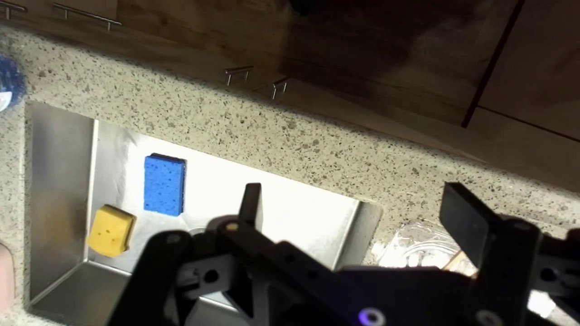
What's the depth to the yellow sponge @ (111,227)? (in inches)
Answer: It's 26.8 inches away.
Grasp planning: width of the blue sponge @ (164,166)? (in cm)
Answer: Probably around 7.9 centimetres.
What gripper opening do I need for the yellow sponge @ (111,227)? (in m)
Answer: Just about 0.079 metres.
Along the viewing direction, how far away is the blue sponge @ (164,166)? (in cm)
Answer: I'd say 62.7 centimetres.
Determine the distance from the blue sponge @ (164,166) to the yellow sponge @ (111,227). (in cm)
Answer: Roughly 18.8 centimetres in a straight line.
